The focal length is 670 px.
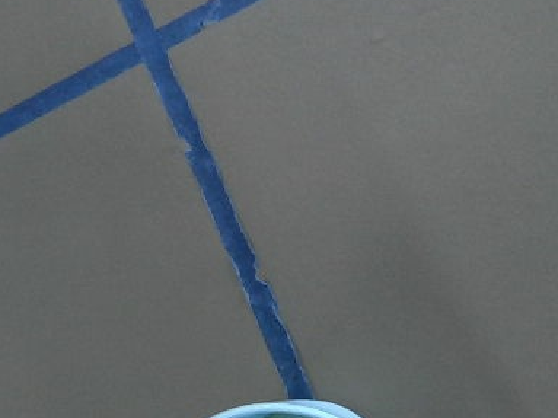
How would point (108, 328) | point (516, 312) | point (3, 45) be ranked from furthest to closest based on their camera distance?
point (3, 45) → point (108, 328) → point (516, 312)

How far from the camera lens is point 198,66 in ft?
0.873

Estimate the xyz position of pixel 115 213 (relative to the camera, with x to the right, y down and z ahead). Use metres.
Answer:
(-0.065, 0.002, 0.263)

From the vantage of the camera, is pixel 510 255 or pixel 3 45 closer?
pixel 510 255

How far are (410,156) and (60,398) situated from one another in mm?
162

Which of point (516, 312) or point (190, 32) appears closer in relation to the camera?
point (516, 312)

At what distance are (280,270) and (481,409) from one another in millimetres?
84

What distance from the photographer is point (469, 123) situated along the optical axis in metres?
0.248

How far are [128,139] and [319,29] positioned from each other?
0.280ft

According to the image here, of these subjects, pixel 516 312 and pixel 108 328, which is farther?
pixel 108 328

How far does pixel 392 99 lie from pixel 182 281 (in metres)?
0.104

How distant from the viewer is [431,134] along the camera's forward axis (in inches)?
9.80

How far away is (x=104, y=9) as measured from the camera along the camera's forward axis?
10.86 inches

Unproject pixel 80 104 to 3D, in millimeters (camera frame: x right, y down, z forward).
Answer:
(-81, -43, 272)

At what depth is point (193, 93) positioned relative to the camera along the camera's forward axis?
0.265 metres

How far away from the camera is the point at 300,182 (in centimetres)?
25.4

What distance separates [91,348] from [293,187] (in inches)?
3.96

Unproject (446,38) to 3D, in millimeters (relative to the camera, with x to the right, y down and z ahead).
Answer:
(61, -62, 253)

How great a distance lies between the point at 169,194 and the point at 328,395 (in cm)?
9.6

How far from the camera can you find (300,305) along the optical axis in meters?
0.247

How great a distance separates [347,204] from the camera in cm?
25.0

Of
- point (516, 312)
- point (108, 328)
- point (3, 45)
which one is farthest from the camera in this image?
point (3, 45)

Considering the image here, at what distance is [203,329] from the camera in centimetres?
25.1
